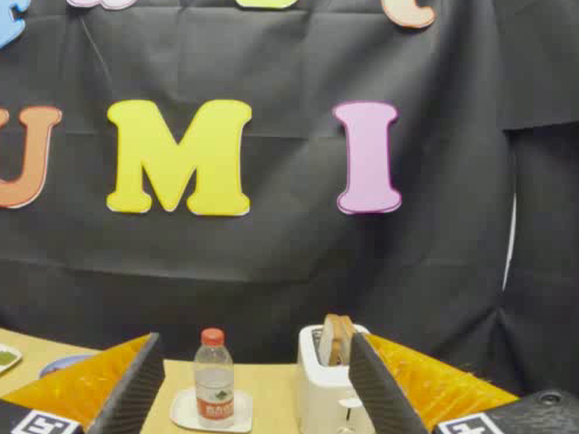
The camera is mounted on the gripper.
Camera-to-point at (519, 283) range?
Around 80 cm
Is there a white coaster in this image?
Yep
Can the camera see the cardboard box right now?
Nope
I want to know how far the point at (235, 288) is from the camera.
Around 88 cm
